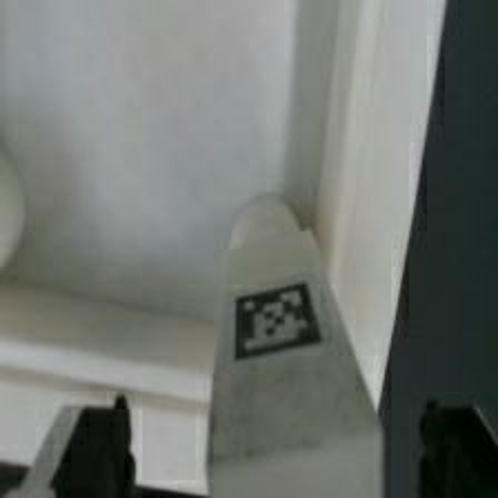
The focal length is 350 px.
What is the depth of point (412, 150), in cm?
11.7
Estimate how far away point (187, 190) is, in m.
0.141
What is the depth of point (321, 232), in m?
0.137
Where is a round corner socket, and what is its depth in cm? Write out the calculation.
Position in the image: (265, 214)
Opposite edges: (237, 224), (291, 210)
Size in the image = √((291 - 237)² + (224 - 210)²) = 56 px
Physical size ≈ 2.1 cm
Depth = focal length × physical size / size in the image = 350 × 2.1 / 56 = 13.1 cm
